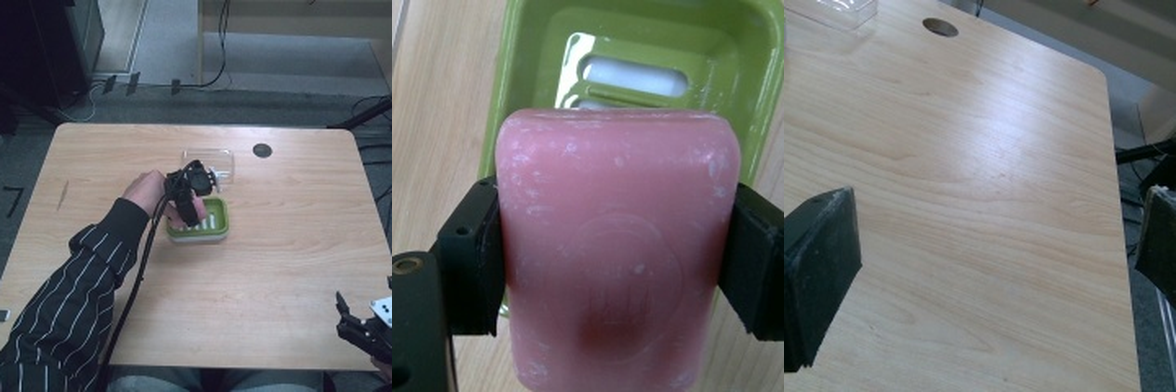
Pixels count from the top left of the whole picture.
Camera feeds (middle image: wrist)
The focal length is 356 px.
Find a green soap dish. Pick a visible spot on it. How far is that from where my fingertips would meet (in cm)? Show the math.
Where the fingertips would meet: pixel (603, 202), depth: about 11.2 cm
Green soap dish: pixel (650, 49), depth: about 12.6 cm
Forward = object depth - fingertip depth = 12.6 - 11.2 = 1.4 cm
Right of the fingertips: about 1.8 cm
Down from the fingertips: about -5.4 cm
Total distance = sqrt(forward^2 + right^2 + down^2) = sqrt(1.4^2 + 1.8^2 + (-5.4)^2) = 5.9 cm
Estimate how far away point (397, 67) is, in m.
0.162
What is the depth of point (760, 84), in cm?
11.1
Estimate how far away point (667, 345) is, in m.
0.085
